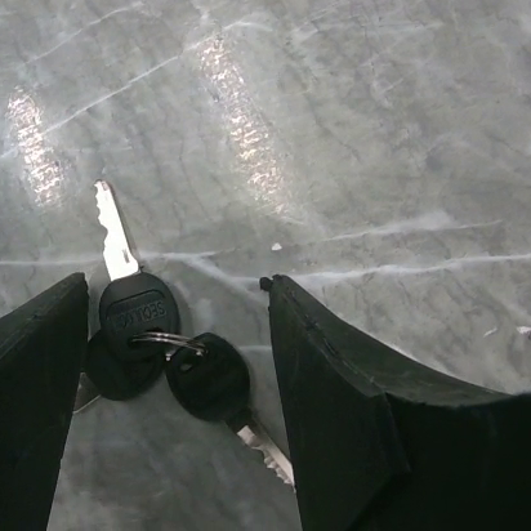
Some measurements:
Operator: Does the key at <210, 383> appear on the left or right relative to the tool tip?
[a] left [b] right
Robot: b
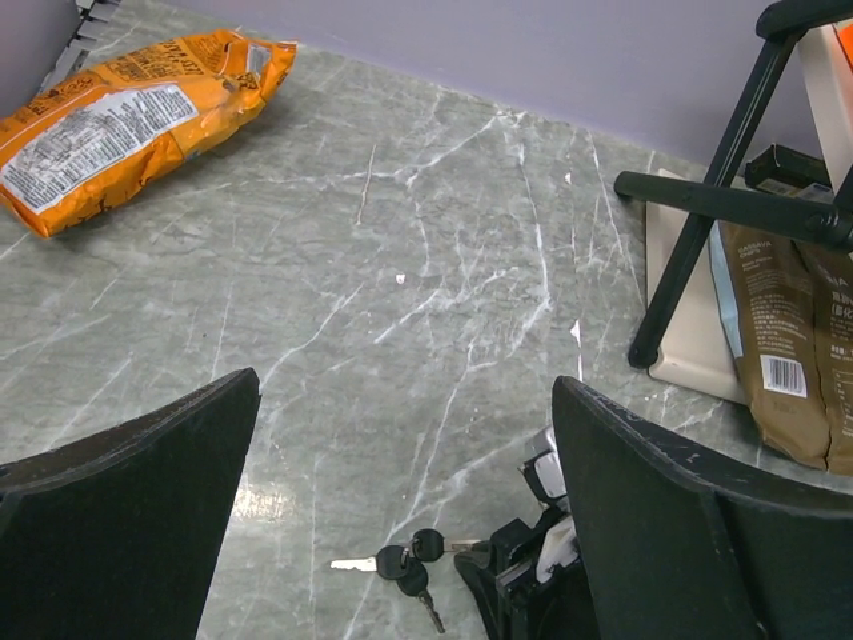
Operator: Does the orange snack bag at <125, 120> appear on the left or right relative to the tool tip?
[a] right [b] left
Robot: b
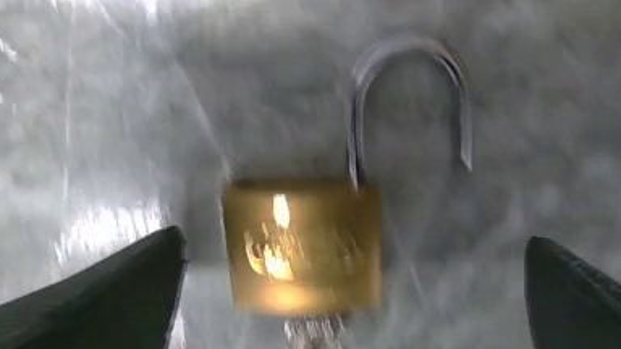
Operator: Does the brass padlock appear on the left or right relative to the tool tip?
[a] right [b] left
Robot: b
